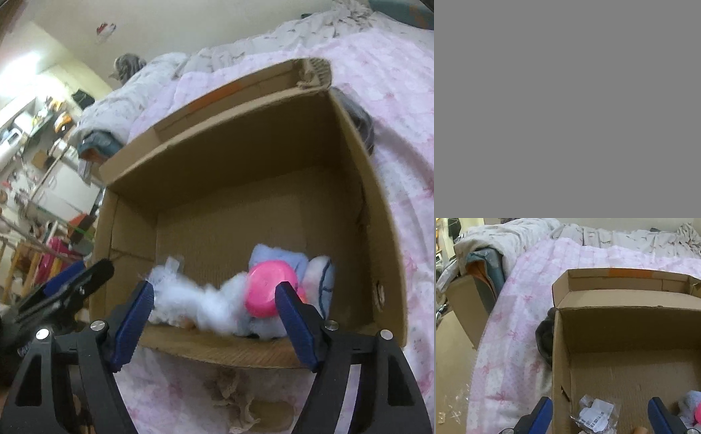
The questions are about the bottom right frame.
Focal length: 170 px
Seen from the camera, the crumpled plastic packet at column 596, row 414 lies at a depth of 195 mm.
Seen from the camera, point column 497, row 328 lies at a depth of 374 mm.
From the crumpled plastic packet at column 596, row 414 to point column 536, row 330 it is 180 mm.
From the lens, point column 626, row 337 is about 235 mm away.
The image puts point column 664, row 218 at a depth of 1221 mm.
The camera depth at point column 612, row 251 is 738 mm.
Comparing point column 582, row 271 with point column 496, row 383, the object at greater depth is point column 582, row 271.
